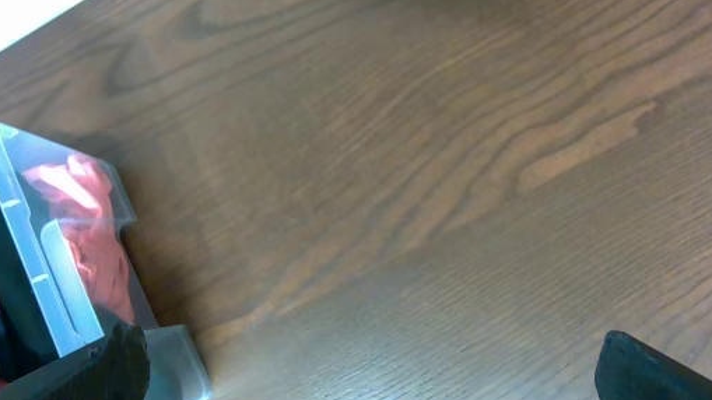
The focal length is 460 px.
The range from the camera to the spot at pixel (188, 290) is 0.397 m.
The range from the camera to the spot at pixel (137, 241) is 0.410 m.
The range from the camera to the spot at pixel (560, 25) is 0.353 m.
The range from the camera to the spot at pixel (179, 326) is 0.389 m.
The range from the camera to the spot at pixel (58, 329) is 0.280 m.
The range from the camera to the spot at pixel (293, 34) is 0.395 m.
